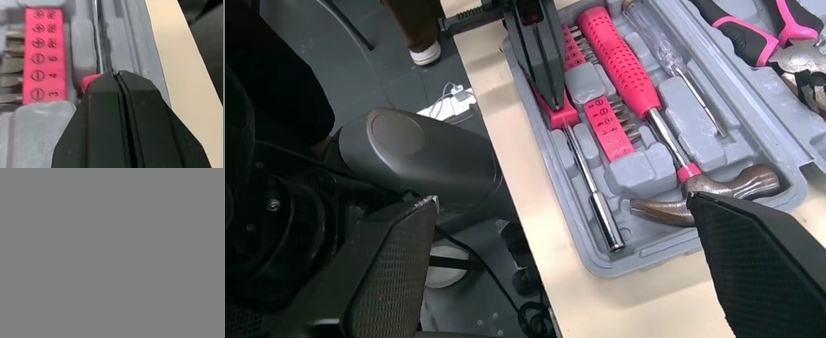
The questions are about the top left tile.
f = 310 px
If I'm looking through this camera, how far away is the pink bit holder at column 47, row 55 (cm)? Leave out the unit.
11.3
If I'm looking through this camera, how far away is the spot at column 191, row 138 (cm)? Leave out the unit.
6.8
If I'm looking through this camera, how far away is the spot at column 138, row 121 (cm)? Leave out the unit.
6.9
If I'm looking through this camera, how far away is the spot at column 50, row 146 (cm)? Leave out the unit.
9.4
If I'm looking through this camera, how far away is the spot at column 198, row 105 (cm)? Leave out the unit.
13.0
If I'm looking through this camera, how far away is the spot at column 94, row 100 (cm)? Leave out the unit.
7.5
